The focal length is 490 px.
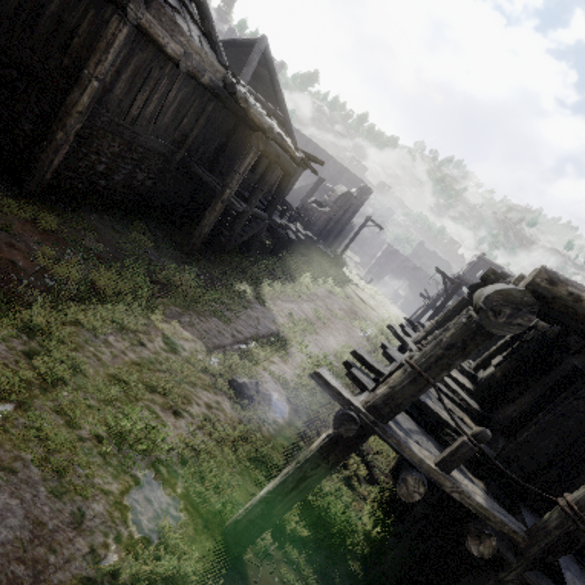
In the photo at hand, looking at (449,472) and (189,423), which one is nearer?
(449,472)

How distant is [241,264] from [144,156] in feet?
18.7

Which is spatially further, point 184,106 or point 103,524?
point 184,106

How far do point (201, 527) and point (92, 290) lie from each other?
18.7ft

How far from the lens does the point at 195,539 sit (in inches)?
239

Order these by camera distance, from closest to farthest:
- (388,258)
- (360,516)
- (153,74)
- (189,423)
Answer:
(189,423), (360,516), (153,74), (388,258)

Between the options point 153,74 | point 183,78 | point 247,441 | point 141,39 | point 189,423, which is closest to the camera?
point 189,423

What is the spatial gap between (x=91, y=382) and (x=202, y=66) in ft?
36.1

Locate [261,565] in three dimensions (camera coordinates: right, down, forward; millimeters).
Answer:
(-441, 3883, 6703)

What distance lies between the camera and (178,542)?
5.69 m

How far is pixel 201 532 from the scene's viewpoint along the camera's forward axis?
20.5 ft

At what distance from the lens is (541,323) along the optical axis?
14.5 meters

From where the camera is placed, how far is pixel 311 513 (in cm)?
808

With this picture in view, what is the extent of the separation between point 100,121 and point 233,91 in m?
4.85

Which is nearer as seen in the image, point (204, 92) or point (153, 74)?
point (153, 74)

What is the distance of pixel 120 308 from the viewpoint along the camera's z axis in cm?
1014

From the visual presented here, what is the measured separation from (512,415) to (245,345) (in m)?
6.62

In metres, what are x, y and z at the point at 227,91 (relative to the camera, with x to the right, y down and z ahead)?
(-2.08, -6.47, 16.51)

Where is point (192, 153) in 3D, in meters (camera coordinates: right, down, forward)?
(-3.44, -4.72, 17.47)

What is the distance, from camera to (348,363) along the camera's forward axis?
818 cm

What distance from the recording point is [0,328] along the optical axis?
23.5 ft

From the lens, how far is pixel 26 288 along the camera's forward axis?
870 cm

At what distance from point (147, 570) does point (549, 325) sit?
12186 millimetres
